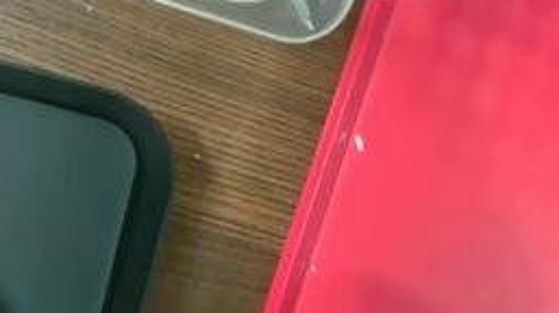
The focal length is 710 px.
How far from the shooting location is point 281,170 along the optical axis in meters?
0.266

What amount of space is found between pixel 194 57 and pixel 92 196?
61 millimetres

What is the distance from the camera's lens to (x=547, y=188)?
288 millimetres

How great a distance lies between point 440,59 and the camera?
0.274 meters

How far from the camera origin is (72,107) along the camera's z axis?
0.247 metres

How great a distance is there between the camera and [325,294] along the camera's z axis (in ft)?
0.891

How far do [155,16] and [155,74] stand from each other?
0.066ft

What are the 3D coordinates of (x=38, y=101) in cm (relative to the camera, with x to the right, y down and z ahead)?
(-8.2, -1.8, 24.5)

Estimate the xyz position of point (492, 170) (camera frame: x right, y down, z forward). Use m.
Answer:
(0.086, 0.006, 0.282)

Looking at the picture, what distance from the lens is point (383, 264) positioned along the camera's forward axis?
10.85 inches

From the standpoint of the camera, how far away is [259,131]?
0.263 metres

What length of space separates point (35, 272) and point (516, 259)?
0.617 ft

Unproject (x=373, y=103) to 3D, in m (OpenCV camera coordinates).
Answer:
(0.036, -0.020, 0.269)

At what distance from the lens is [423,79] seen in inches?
10.74

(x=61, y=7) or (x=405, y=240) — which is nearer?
(x=61, y=7)

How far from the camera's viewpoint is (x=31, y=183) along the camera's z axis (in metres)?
0.246

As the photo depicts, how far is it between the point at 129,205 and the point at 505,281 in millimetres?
155

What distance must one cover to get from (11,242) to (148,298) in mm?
51

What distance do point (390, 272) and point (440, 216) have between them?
0.030 m
